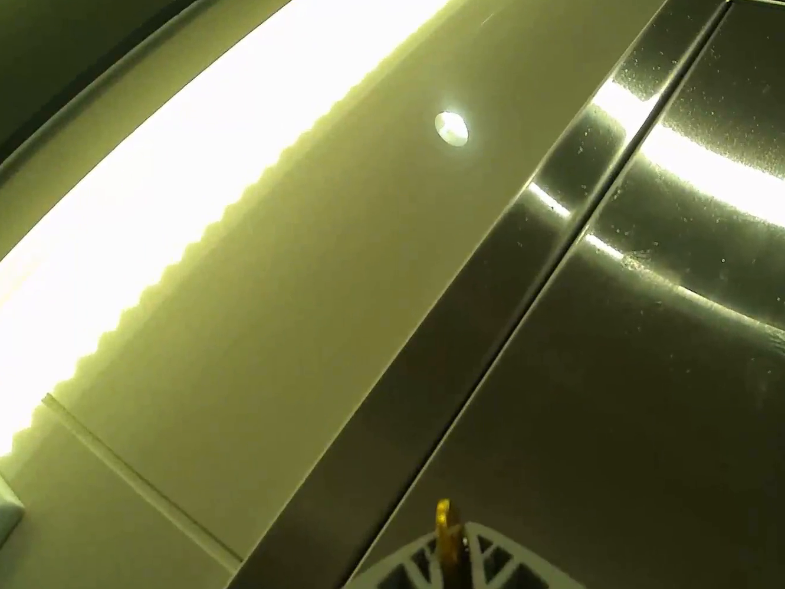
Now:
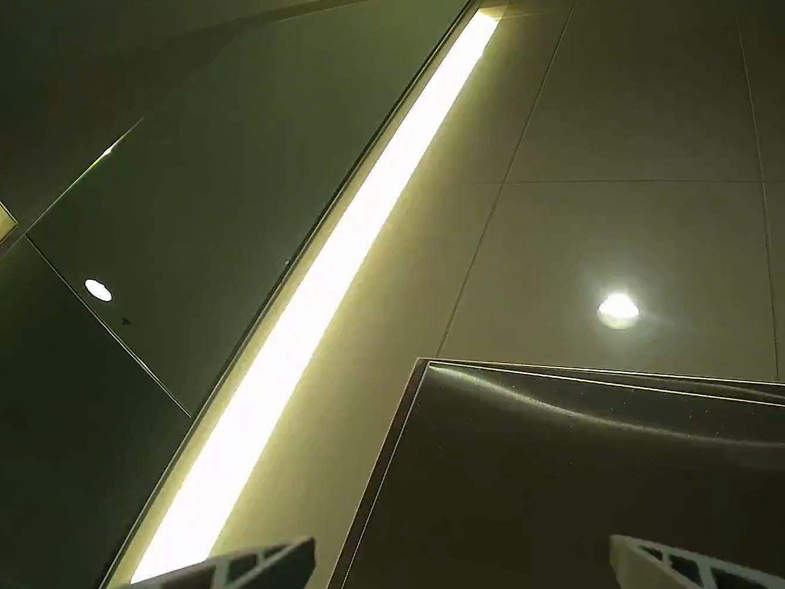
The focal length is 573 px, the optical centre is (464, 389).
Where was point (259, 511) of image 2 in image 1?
[311, 170]
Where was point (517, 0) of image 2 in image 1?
out of view
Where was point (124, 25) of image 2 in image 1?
out of view
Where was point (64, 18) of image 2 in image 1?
out of view
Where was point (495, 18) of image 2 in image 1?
out of view
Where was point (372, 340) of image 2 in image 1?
out of view
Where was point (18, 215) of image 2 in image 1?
out of view
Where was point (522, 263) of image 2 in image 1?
out of view
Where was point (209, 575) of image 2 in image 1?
on the gripper
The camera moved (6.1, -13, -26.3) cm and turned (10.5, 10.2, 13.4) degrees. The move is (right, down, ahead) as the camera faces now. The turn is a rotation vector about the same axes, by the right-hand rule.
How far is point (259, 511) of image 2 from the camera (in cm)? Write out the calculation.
Match in image 1: (311, 170)
Lens distortion: small
With the camera's turn undone = (311, 170) rotated by (-10.5, -10.2, -13.4) degrees = (169, 325)
Shift in y = 325 − 511 = -186 px
Pixels from centre = 325 − 389 = -64 px
Depth = (focal length × move down − pixels from centre × move ahead) / shift = (573 × (-13) − (-64) × (-26.3)) / (-186) = (-7449 − 1683.2) / (-186) = -9132.2 / (-186) = 49.1 cm
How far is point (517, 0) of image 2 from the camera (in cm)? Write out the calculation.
Match in image 1: out of view, so can't triangulate
Depth ≈ 108.2 cm
